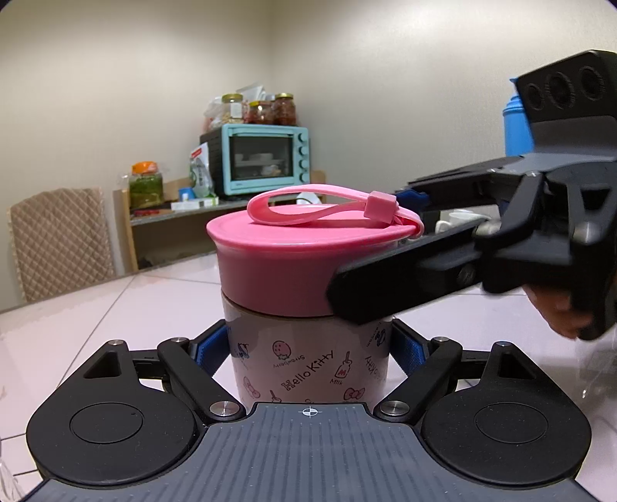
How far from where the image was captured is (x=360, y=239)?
8.5 centimetres

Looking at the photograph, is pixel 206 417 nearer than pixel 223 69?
Yes

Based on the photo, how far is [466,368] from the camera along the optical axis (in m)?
0.082

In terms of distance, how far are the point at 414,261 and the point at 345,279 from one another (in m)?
0.020

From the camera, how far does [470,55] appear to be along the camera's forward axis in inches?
27.72

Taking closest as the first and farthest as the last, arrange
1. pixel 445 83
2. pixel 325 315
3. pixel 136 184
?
1. pixel 325 315
2. pixel 445 83
3. pixel 136 184

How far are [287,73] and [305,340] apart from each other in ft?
5.004

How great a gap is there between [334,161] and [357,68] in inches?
17.17

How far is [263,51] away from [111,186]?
1056 millimetres

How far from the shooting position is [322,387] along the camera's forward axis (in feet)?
0.351

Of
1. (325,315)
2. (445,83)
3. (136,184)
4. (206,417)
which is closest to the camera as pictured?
(206,417)

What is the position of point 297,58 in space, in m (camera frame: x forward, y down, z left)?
(1.205, -0.986, 0.055)

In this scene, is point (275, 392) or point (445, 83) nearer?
point (275, 392)

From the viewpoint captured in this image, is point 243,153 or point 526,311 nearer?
point 526,311

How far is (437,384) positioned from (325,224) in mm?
68

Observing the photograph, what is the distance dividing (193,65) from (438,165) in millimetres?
1163

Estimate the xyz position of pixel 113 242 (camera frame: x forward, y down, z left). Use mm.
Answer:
(960, -51, 772)

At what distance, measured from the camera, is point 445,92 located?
2.680ft

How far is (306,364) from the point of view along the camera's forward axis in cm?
10.3

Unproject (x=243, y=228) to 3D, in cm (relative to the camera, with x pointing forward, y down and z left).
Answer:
(10.3, -1.0, 2.4)

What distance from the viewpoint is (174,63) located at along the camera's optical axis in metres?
1.005

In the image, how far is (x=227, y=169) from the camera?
3.458 ft

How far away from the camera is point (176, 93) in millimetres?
1052
